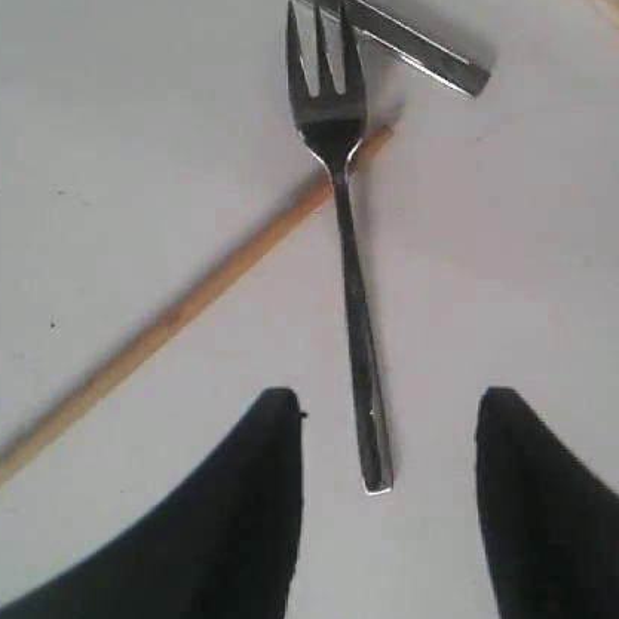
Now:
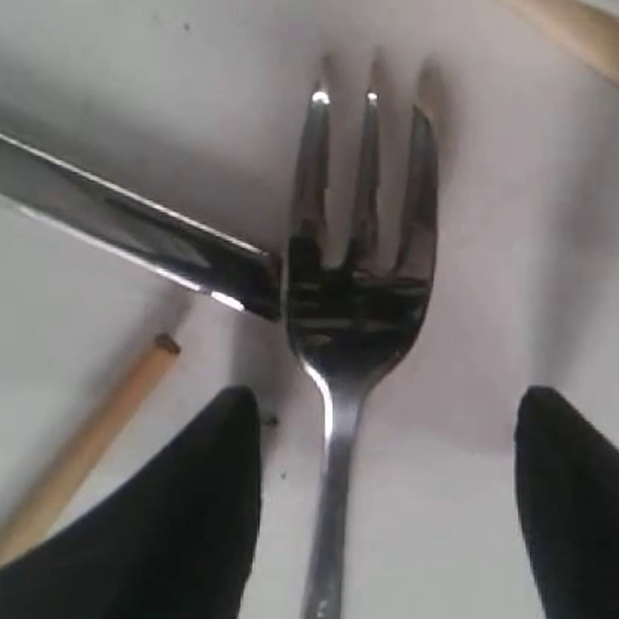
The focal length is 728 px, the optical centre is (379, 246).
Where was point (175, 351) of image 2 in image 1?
[391, 135]
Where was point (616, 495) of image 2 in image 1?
on the gripper
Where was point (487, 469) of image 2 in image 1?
[541, 234]
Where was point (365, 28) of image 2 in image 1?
out of view
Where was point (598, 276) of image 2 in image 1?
[616, 138]
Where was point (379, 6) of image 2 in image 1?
out of view
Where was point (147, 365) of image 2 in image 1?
[376, 140]
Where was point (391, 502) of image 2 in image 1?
[486, 241]
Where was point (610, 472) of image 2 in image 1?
on the gripper
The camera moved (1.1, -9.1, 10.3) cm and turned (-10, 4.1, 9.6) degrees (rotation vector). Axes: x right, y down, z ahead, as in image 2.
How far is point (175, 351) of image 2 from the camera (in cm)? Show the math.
In image 1: (391, 135)
Lens distortion: small
Without the rotation = (391, 135) rotated by (10, -4.1, -9.6) degrees = (308, 4)
Disparity in y = 4 - 351 = -347 px
Pixels from centre = 4 - 246 = -242 px
Depth = (focal length * move down - pixels from centre * move ahead) / disparity = (728 * (-9.1) - (-242) * 10.3) / (-347) = (-6624.8 - (-2492.6)) / (-347) = -4132.2 / (-347) = 11.9 cm
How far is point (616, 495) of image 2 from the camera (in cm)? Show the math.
In image 1: it moves with the camera, so can't triangulate
Estimated depth: about 8.4 cm
